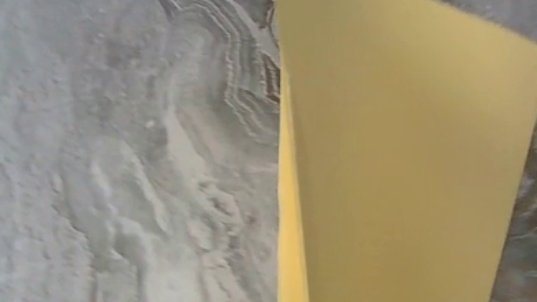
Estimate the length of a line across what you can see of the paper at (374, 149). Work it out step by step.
Actual span ≈ 6.4 cm
Opposite edges: (281, 151), (527, 148)
Apparent span = sqrt((527 - 281)^2 + (151 - 148)^2) = 246 px
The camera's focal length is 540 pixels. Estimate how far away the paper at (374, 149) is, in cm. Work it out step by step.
Depth = focal length * actual span / apparent span = 540 * 6.4 / 246 = 14.0 cm
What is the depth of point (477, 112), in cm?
14.3
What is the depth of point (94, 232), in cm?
14.2
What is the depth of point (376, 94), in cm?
14.9
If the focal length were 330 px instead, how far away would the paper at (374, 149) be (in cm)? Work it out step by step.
Depth = focal length * actual span / apparent span = 330 * 6.4 / 246 = 8.6 cm
